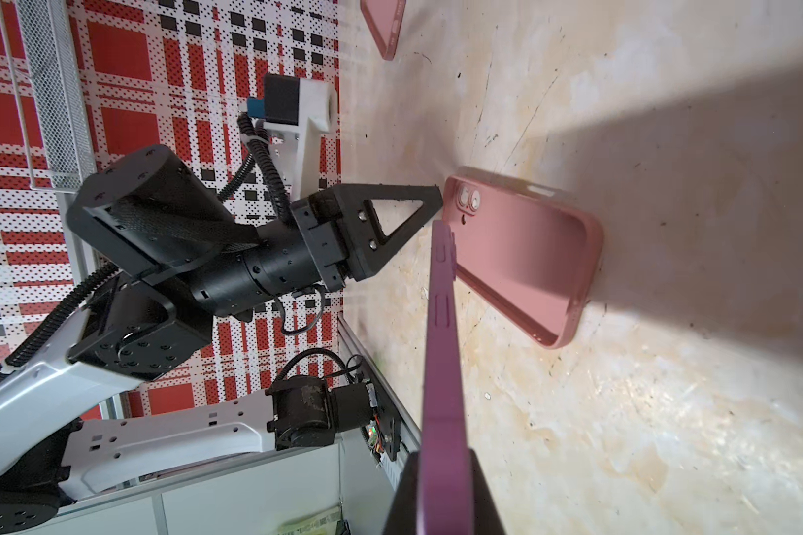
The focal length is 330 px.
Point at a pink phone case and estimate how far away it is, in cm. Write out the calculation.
Location: (529, 245)
Edges: (496, 308), (530, 196)
Apparent size = sqrt((530 - 496)**2 + (308 - 196)**2) = 117 px
True size ~ 7.6 cm
Depth = focal length * true size / apparent size = 330 * 7.6 / 117 = 21.4 cm
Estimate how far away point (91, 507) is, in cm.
67.3
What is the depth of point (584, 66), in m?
0.17
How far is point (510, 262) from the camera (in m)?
0.23
